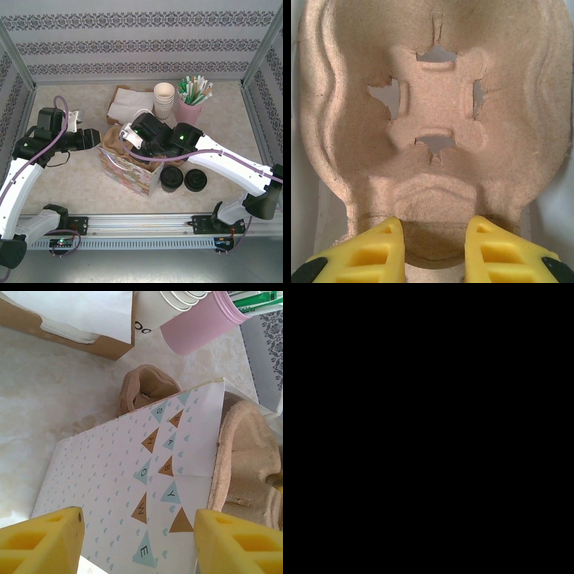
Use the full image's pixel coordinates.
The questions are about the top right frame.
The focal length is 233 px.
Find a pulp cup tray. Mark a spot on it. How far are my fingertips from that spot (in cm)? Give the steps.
Where the fingertips would meet: pixel (435, 231), depth ≈ 9.3 cm
Pulp cup tray: pixel (433, 118), depth ≈ 12.8 cm
Forward = object depth - fingertip depth = 12.8 - 9.3 = 3.5 cm
Right of the fingertips ≈ -0.1 cm
Down from the fingertips ≈ -4.9 cm
Straight-line distance = √(forward² + right² + down²) = √(3.5² + (-0.1)² + (-4.9)²) = 6.0 cm
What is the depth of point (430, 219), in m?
0.088
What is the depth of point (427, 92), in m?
0.127
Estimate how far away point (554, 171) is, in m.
0.086
